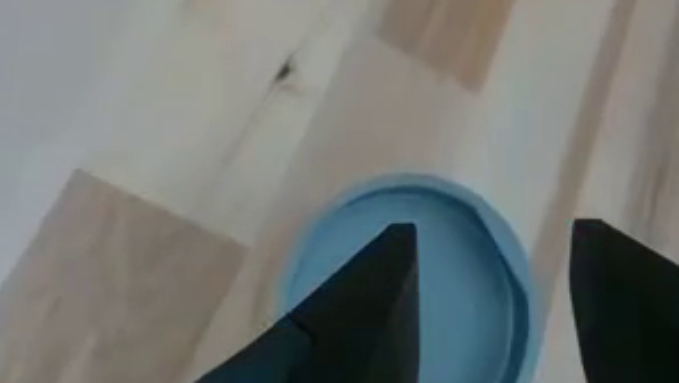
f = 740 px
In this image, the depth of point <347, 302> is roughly 8.0cm.
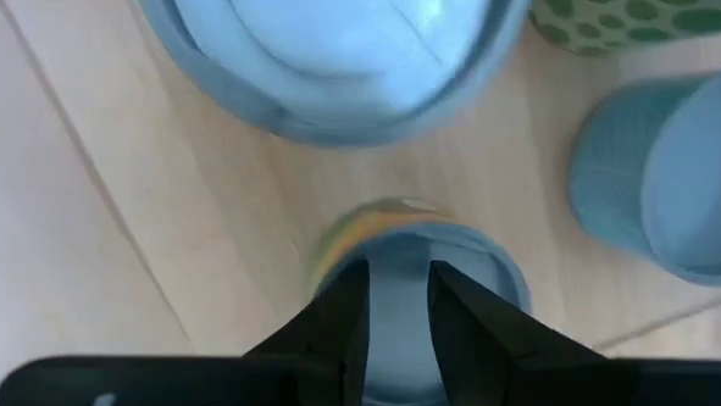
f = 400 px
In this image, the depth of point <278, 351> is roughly 6.0cm.
